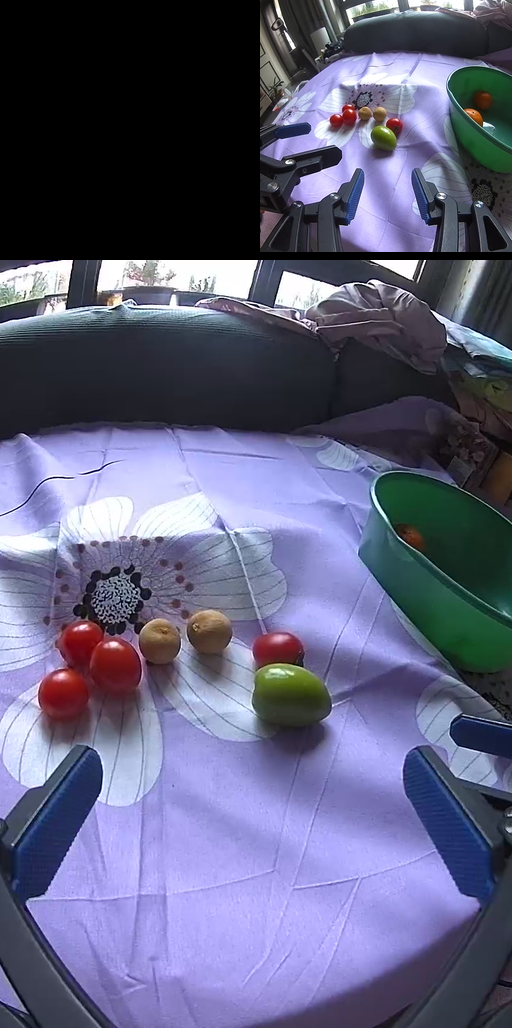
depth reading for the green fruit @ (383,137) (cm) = 19
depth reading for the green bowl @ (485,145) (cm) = 11
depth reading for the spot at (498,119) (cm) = 19
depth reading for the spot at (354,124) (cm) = 26
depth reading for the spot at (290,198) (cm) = 13
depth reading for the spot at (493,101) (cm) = 21
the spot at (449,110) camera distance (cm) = 19
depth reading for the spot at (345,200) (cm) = 7
